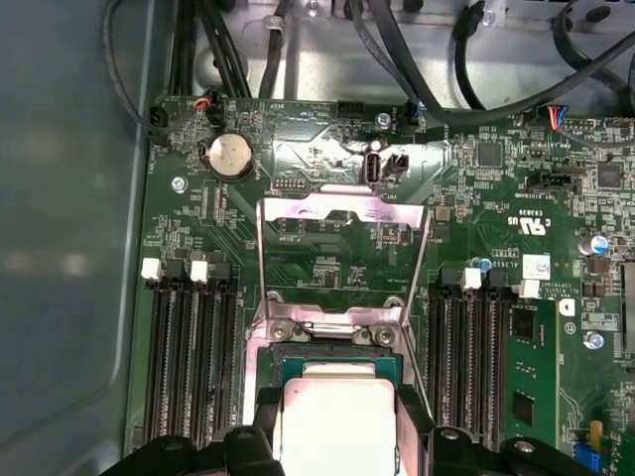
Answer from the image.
The point at [457, 280] lies at roughly one hundred sixty-eight millimetres from the camera.
From the look of it, the cpu cover near [342, 205] is one hundred thirty-seven millimetres from the camera.
Of the point at [16, 43] and the point at [86, 352], the more remote from the camera is the point at [86, 352].
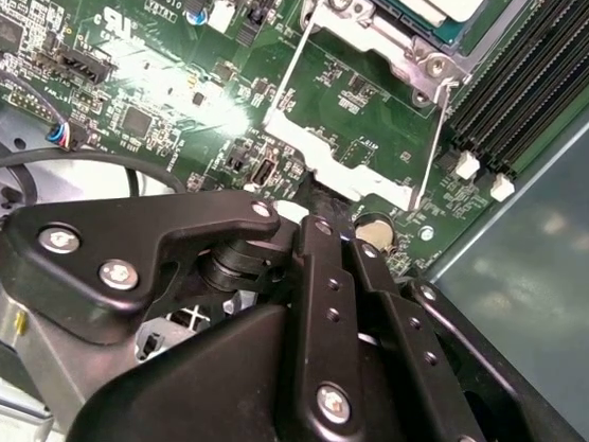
The cpu cover near [345, 174] lies at roughly one hundred eighty-six millimetres from the camera.
From the look of it, the point at [343, 202] is one hundred sixty millimetres from the camera.
Of the point at [364, 47] and the point at [81, 171], the more remote from the camera is the point at [81, 171].
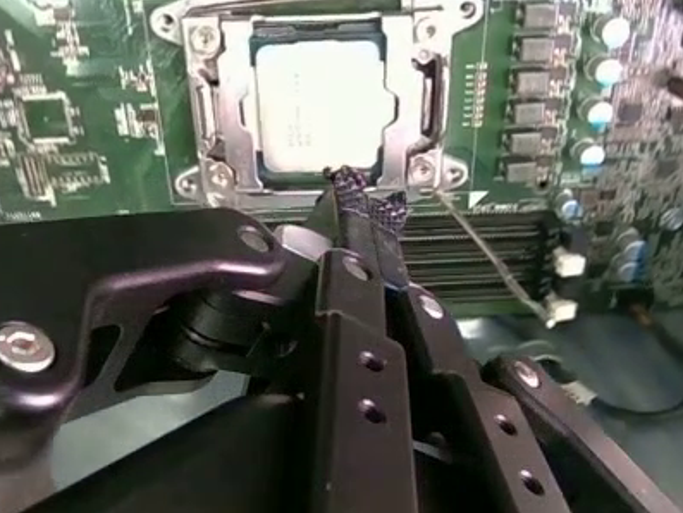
The point at [267, 119] lies at roughly two hundred twenty-one millimetres from the camera.
From the look of it, the dull silver cpu cover near [210, 100] is two hundred nineteen millimetres from the camera.
Of the point at [54, 57] and the thin metal lever rod near [494, 255], the more remote from the camera is the thin metal lever rod near [494, 255].
